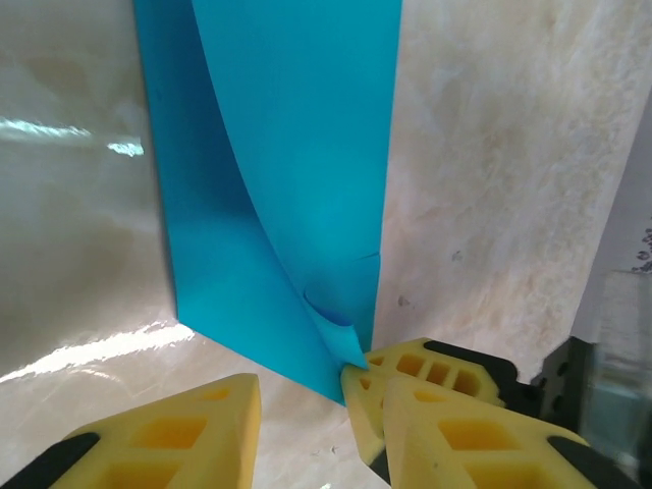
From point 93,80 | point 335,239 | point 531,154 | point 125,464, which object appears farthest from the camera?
point 531,154

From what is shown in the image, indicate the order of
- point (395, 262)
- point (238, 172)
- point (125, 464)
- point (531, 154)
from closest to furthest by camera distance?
point (125, 464)
point (238, 172)
point (395, 262)
point (531, 154)

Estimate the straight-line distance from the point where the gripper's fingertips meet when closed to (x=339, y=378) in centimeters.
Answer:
9.0

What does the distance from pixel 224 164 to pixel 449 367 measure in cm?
11.4

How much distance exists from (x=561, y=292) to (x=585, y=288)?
0.16 meters

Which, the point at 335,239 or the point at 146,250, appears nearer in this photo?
the point at 146,250

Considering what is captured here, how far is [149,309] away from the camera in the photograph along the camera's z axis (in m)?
0.11

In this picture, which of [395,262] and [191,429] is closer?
[191,429]

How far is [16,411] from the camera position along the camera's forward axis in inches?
3.74

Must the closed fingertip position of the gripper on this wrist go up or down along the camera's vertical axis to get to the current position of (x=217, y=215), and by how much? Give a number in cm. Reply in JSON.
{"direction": "up", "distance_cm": 4.4}

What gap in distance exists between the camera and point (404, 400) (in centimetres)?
7.6

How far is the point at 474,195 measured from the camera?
0.23 meters

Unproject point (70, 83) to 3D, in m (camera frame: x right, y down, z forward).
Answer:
(-0.053, -0.035, 0.084)

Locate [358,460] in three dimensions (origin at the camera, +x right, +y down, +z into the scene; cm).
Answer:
(2.2, 12.0, 22.5)

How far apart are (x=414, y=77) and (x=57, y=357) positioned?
15.5 centimetres

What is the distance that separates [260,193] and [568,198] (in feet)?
1.17

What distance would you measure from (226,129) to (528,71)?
20.8 cm

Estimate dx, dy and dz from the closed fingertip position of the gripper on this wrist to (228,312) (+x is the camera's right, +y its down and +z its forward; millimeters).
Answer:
(-30, -13, 36)

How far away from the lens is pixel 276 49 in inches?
4.51

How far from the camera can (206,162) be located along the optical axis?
0.11 metres

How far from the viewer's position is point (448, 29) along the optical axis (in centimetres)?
17.0

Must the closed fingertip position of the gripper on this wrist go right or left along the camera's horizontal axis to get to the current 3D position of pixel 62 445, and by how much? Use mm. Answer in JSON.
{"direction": "left", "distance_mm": 40}

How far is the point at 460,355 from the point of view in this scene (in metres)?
0.16

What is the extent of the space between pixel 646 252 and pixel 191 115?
69.7 cm

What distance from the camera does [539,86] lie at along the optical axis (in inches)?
9.98

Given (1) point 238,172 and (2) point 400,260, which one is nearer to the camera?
(1) point 238,172

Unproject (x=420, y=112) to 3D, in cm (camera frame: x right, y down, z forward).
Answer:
(4.3, -5.8, 17.3)
